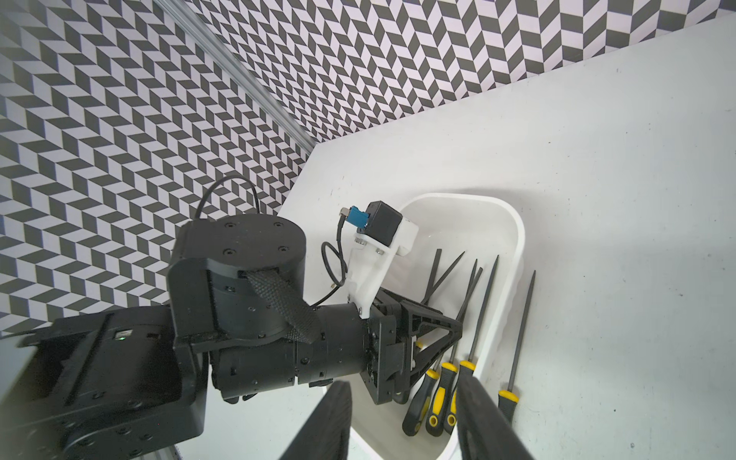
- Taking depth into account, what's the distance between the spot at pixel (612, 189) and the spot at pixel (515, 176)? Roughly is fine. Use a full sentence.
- The distance from the spot at pixel (612, 189) to the spot at pixel (515, 176) is 99 mm.
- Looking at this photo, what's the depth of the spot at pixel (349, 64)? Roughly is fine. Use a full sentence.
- The distance between the lens and the spot at pixel (349, 64) is 516 mm.
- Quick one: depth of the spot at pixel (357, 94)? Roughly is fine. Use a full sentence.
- The spot at pixel (357, 94) lies at roughly 575 mm from the camera.
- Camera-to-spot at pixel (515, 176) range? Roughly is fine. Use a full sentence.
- The z-distance from the camera to the spot at pixel (515, 176) is 337 mm.
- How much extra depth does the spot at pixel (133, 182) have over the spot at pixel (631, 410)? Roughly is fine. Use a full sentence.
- The camera's distance to the spot at pixel (133, 182) is greater than its distance to the spot at pixel (631, 410) by 326 mm.
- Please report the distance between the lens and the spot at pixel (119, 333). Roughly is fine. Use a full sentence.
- The spot at pixel (119, 333) has a depth from the camera of 142 mm.
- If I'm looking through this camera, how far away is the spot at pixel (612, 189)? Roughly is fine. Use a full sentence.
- The distance between the lens and the spot at pixel (612, 189) is 267 mm.
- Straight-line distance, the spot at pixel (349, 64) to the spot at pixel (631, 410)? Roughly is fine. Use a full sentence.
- The spot at pixel (349, 64) and the spot at pixel (631, 410) are 607 mm apart.
